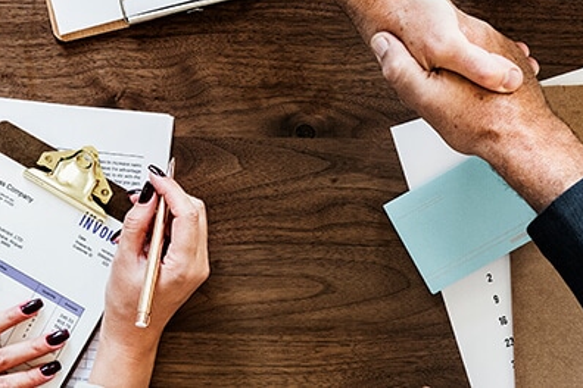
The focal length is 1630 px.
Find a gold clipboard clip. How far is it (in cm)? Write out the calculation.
Location: (74, 178)
Edges: (39, 157), (111, 200)
Size in the image = √((111 - 39)² + (200 - 157)²) = 84 px
Actual size ≈ 6.8 cm
Distance = focal length × actual size / size in the image = 1630 × 6.8 / 84 = 132.0 cm
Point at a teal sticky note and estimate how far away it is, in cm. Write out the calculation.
Location: (460, 222)
Edges: (402, 241), (523, 200)
Size in the image = √((523 - 402)² + (241 - 200)²) = 128 px
Actual size ≈ 10.3 cm
Distance = focal length × actual size / size in the image = 1630 × 10.3 / 128 = 131.2 cm
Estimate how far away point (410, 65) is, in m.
1.191
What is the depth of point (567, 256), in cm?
114.4
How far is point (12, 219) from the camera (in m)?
1.330
